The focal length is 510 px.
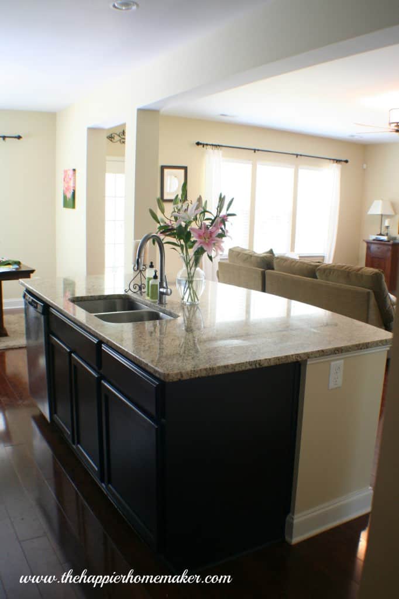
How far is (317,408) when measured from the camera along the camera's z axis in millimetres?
2232

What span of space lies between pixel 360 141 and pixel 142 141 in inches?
225

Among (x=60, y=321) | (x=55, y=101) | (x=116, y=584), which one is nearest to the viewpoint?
(x=116, y=584)

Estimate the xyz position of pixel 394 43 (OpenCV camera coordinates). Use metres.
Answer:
(1.06, -1.39, 2.76)

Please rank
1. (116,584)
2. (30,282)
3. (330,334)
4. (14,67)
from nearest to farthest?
1. (116,584)
2. (330,334)
3. (30,282)
4. (14,67)

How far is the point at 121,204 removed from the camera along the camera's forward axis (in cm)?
745

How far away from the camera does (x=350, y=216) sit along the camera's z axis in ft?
31.5

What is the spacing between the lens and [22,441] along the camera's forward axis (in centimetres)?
321

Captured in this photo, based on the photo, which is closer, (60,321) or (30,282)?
(60,321)

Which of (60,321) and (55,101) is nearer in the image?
(60,321)

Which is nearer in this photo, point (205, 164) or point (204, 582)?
point (204, 582)

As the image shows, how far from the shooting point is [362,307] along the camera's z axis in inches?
176

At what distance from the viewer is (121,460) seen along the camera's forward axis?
7.45ft

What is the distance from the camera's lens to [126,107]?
16.3ft

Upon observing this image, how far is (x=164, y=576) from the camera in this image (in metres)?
2.05

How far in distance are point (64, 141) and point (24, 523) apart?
5631 millimetres

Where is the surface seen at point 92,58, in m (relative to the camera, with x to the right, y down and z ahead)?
(-0.92, -2.08, 4.38)

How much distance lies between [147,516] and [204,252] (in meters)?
1.32

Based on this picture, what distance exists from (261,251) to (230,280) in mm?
2577

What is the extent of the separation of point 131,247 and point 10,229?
2945mm

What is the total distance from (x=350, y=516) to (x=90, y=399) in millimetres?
1393

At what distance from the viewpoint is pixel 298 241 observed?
9.05 m

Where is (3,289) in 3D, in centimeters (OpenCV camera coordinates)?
(-278, -14, 719)
